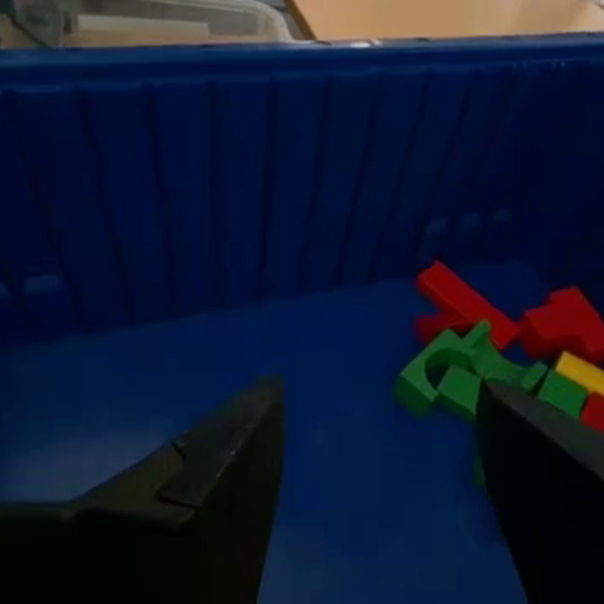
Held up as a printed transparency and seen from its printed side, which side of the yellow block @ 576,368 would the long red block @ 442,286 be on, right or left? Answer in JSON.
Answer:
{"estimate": "left"}
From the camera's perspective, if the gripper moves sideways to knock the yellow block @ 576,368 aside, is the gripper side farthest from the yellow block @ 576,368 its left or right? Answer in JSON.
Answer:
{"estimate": "left"}
